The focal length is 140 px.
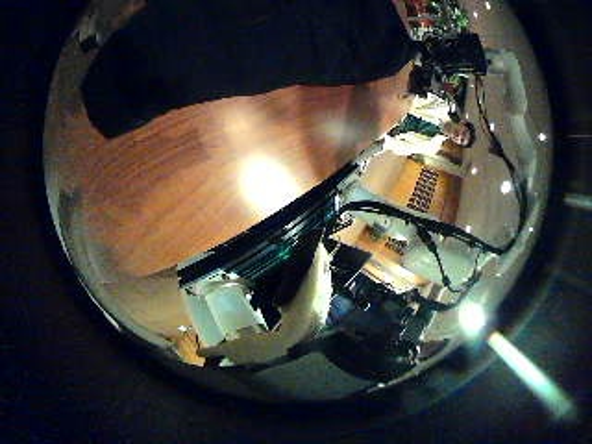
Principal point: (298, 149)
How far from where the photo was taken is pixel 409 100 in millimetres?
523

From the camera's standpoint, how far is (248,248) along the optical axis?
0.244 metres

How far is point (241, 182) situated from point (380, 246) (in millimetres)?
5005

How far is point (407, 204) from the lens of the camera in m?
3.901

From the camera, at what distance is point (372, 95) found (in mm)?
270

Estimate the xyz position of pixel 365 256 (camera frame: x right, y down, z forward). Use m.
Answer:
(0.200, 0.316, 0.324)

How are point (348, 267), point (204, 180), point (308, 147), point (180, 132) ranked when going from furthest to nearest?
point (348, 267) → point (308, 147) → point (204, 180) → point (180, 132)

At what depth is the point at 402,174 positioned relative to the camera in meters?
4.616

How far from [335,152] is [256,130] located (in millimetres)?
146

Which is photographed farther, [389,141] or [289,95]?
[389,141]

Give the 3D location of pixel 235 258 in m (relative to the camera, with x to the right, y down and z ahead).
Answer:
(-0.127, 0.222, 0.225)

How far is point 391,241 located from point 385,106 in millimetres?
4943

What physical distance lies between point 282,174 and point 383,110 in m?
0.326

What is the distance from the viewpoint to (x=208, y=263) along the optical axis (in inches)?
8.09

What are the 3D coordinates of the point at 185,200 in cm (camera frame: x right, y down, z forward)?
(-10.6, 4.8, 10.5)

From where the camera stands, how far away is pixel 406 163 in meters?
4.836

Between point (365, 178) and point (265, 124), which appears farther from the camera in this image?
point (365, 178)

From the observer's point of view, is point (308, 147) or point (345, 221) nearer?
point (308, 147)

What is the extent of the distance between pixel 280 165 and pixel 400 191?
575.1 cm

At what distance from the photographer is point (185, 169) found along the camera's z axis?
10.0 cm

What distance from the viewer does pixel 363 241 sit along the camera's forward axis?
3618mm

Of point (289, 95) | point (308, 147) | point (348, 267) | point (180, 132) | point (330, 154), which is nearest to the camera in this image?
point (180, 132)

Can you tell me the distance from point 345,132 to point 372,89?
13.0 cm
